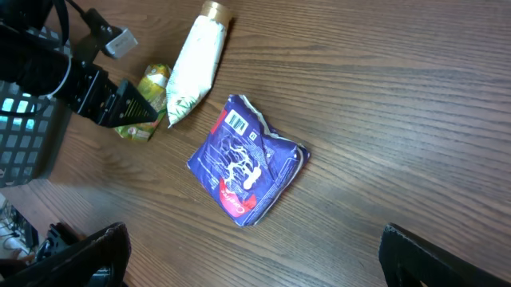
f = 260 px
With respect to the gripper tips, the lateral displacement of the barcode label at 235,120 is 25 mm left.
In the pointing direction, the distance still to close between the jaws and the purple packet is 207 mm.
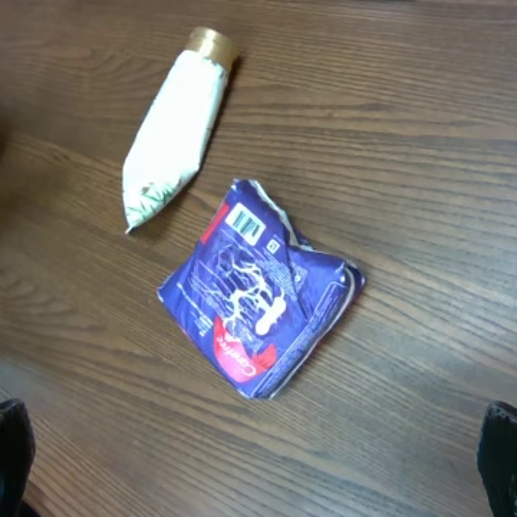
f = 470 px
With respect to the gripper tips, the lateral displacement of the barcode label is 9 mm left.
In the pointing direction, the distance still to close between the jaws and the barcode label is 267 mm.
